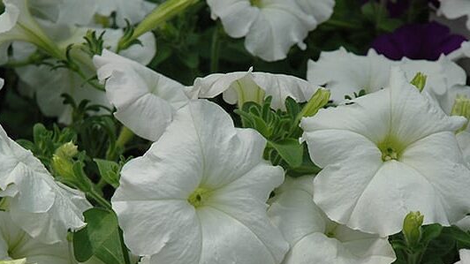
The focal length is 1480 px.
Query: Depth estimate for the purple petunia flower at pixel x=418, y=41, please. [inches]
Result: Around 32.5 inches.
